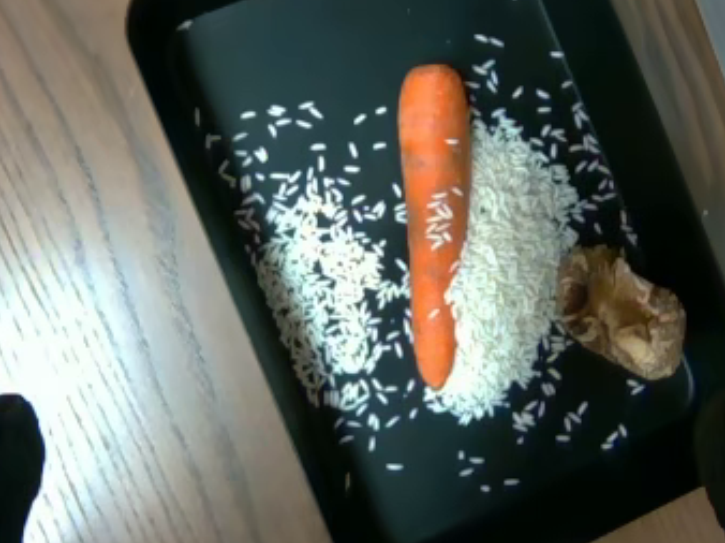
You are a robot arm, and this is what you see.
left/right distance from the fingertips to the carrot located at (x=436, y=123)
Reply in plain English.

Lining my fingers up with the carrot located at (x=436, y=123) takes a sideways move of 2.7 centimeters right.

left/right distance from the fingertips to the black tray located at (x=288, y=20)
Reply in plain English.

Lining my fingers up with the black tray located at (x=288, y=20) takes a sideways move of 3.7 centimeters left.

